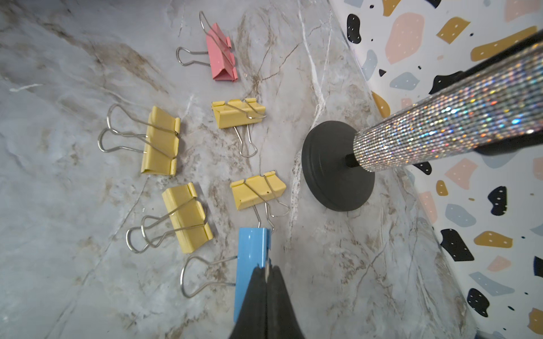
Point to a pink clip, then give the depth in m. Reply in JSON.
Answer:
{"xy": [221, 55], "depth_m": 0.198}

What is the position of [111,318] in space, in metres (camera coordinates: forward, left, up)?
(0.136, 0.112, -0.101)

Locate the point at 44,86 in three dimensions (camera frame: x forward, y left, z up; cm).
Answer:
(14.8, 17.4, 5.9)

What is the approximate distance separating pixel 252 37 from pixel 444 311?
461 millimetres

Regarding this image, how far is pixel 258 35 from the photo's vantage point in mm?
249

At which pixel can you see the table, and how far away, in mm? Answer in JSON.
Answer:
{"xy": [58, 88], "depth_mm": 151}

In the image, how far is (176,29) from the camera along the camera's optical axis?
20.3cm

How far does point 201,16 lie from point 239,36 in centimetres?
4.6

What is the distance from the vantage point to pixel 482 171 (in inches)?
10.83

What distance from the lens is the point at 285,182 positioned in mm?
220

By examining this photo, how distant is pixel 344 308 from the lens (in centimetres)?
21.6

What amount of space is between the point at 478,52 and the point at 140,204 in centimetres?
41.9

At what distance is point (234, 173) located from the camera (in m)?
0.197

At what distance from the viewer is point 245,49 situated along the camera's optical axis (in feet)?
0.773

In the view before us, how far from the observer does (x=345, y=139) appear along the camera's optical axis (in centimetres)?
24.5

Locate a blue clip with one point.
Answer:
(250, 249)

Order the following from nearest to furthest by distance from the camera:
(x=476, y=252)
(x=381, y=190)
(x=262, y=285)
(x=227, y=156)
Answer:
(x=262, y=285) → (x=227, y=156) → (x=381, y=190) → (x=476, y=252)

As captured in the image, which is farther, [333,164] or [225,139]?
[333,164]

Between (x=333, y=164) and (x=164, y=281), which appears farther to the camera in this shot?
(x=333, y=164)

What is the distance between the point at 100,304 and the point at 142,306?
27 millimetres
